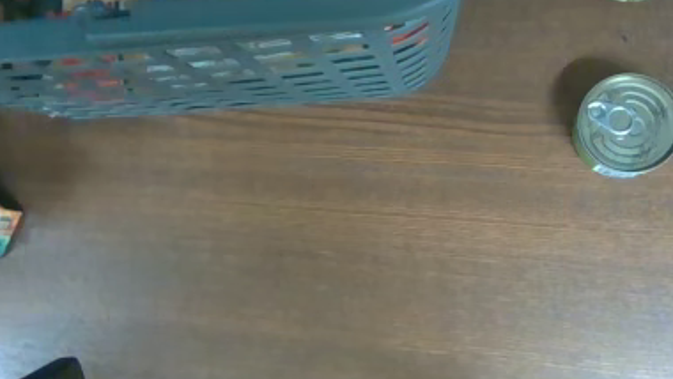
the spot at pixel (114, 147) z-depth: 0.53 m
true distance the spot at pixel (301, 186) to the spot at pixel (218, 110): 0.10 m
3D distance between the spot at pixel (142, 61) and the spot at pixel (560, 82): 0.32 m
